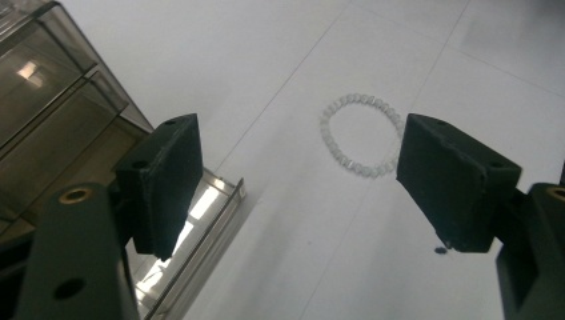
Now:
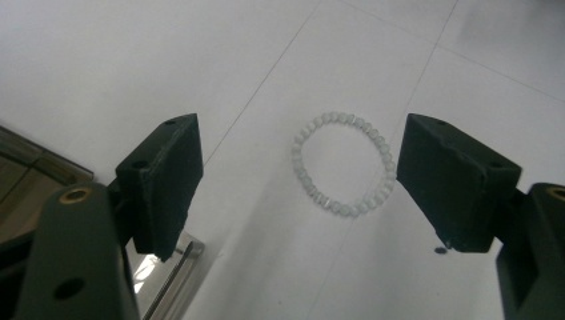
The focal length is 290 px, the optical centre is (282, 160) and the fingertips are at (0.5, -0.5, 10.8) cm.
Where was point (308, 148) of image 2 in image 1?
[334, 121]
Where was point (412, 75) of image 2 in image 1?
[424, 68]
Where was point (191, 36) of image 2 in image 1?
[236, 31]
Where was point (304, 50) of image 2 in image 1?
[332, 44]
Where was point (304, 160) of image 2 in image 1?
[331, 130]
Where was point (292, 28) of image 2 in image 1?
[321, 28]
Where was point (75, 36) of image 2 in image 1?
[141, 28]
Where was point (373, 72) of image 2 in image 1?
[390, 64]
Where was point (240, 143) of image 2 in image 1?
[277, 115]
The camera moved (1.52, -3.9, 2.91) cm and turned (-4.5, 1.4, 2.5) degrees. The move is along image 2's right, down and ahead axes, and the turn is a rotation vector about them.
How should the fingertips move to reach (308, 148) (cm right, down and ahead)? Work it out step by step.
Match in image 1: (334, 121)
Lens distortion: small
Without the rotation = (334, 121) rotated by (4.5, -1.4, -2.5) degrees = (325, 96)
Disparity in y = 96 - 148 = -52 px
Pixels from centre = 96 - 160 = -64 px
Depth = (focal length * move down - pixels from centre * move ahead) / disparity = (290 * (-3.9) - (-64) * 2.91) / (-52) = (-1131 - (-186.24)) / (-52) = -944.76 / (-52) = 18.2 cm
Right of the camera = (x - centre x) * depth / focal length = (308 - 282) * 18.2 / 290 = 1.6 cm
Down from the camera = (y - centre y) * depth / focal length = (148 - 160) * 18.2 / 290 = -0.8 cm
Offset = (right, down, depth) - fingertips = (1.6, -0.8, 18.2) - (0.5, -0.5, 10.8) = (1.1, -0.3, 7.4) cm
Would the fingertips close on that exact spot? no
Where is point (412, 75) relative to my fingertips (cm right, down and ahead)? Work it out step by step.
Match in image 1: (424, 68)
Lens distortion: small
Without the rotation = (424, 68) rotated by (4.5, -1.4, -2.5) degrees = (415, 37)
Disparity in y = 37 - 75 = -38 px
Pixels from centre = 37 - 160 = -123 px
Depth = (focal length * move down - pixels from centre * move ahead) / disparity = (290 * (-3.9) - (-123) * 2.91) / (-38) = (-1131 - (-357.93)) / (-38) = -773.07 / (-38) = 20.3 cm
Right of the camera = (x - centre x) * depth / focal length = (412 - 282) * 20.3 / 290 = 9.1 cm
Down from the camera = (y - centre y) * depth / focal length = (75 - 160) * 20.3 / 290 = -6.0 cm
Offset = (right, down, depth) - fingertips = (9.1, -6.0, 20.3) - (0.5, -0.5, 10.8) = (8.6, -5.5, 9.5) cm
Would the fingertips close on that exact spot? no
